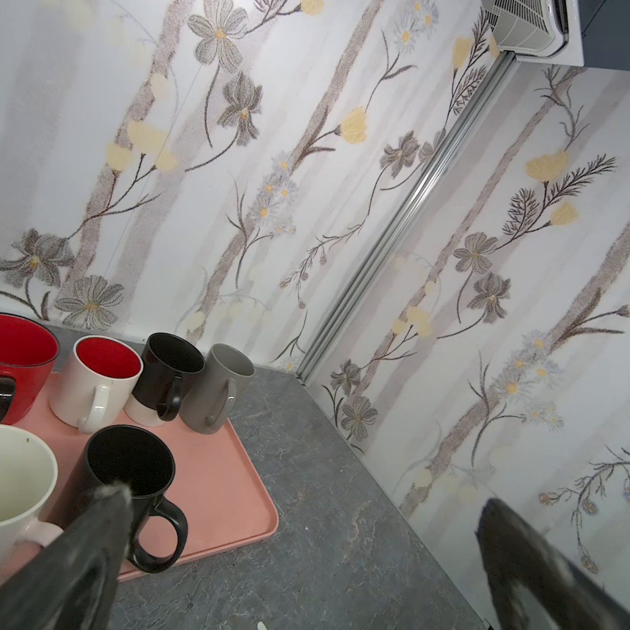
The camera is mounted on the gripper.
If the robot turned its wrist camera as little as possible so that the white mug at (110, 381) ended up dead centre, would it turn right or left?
left
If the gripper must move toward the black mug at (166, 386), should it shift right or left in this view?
left
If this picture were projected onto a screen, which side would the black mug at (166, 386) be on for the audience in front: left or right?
left
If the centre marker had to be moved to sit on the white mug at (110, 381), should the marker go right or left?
left
